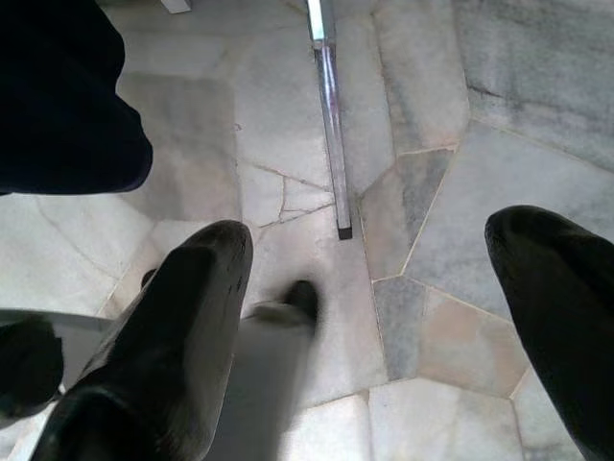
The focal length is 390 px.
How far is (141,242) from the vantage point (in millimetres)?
693

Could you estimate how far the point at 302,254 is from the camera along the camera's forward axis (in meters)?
0.67

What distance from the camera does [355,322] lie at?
65.8 centimetres

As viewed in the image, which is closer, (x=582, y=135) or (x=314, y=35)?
(x=314, y=35)

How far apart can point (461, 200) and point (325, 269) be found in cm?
25.6

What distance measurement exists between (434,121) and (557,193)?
9.32 inches

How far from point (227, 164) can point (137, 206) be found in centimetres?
17.9

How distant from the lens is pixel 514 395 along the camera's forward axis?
0.64 metres

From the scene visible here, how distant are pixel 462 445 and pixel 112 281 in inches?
26.04

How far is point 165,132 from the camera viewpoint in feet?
2.28

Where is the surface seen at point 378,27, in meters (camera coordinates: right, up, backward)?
(0.119, 0.347, -0.673)

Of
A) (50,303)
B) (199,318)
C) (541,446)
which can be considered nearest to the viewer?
(199,318)

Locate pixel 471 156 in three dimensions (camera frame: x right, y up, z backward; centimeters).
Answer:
(27.2, 12.1, -65.7)

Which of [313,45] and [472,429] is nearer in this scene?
[313,45]

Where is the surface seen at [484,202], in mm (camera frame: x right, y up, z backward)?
(292, 43, -652)

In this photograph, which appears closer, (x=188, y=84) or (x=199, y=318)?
(x=199, y=318)

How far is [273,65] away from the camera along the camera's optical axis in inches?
26.85

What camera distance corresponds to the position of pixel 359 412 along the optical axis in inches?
25.84

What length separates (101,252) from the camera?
70.0cm

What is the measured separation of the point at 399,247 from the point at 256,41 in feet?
1.43

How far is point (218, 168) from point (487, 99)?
1.562 feet

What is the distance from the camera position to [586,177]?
64.9 cm

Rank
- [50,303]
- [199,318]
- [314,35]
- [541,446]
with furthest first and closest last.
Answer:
[50,303], [541,446], [314,35], [199,318]
